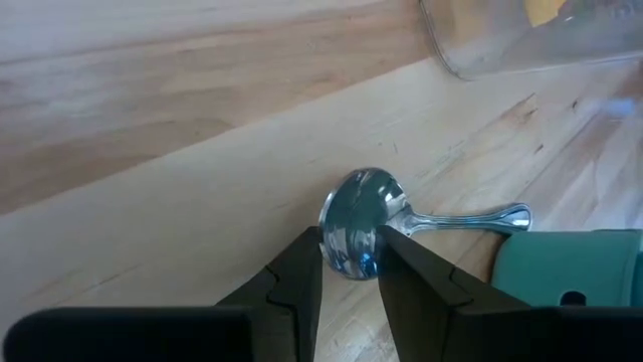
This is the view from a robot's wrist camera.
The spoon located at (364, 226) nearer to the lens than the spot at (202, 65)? no
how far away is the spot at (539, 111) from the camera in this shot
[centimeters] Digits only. 21.6
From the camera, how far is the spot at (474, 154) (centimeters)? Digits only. 16.8
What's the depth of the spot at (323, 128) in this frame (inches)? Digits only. 4.4
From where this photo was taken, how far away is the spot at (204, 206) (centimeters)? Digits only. 8.8
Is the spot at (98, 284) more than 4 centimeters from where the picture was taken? yes
